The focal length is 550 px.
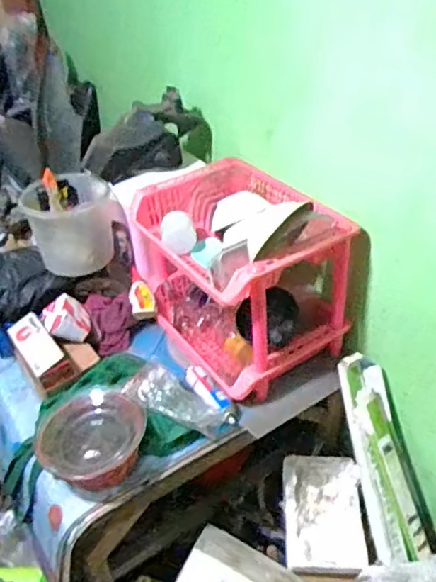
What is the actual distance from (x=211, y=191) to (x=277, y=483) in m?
0.762

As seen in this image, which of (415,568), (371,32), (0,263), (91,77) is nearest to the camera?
(371,32)

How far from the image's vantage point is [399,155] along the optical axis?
3.278 ft

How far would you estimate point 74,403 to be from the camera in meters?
1.116

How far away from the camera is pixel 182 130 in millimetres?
1357

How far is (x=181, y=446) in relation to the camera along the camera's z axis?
1.131 metres

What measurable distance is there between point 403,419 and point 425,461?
0.108 meters

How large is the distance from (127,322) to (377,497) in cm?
70.9

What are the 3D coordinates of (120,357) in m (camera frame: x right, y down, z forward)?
(-0.205, 0.140, 1.180)

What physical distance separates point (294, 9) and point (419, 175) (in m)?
0.429

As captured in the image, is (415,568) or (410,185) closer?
(410,185)

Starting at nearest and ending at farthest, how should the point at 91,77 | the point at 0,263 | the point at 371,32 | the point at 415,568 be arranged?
the point at 371,32, the point at 415,568, the point at 0,263, the point at 91,77

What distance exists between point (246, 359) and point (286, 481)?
33.6cm

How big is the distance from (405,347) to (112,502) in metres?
0.665

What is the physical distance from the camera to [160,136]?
1.340 metres

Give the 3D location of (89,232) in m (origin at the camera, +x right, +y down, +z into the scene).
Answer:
(-0.302, -0.139, 1.306)

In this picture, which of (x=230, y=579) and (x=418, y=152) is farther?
(x=230, y=579)

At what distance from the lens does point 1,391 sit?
1.299m

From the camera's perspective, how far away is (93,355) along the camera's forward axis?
1.319 metres

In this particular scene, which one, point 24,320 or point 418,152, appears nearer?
point 418,152

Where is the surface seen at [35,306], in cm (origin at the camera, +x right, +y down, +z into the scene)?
(-43.1, 3.6, 132.1)

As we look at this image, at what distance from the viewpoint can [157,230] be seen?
1.261 m

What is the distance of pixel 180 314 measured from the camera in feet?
4.432
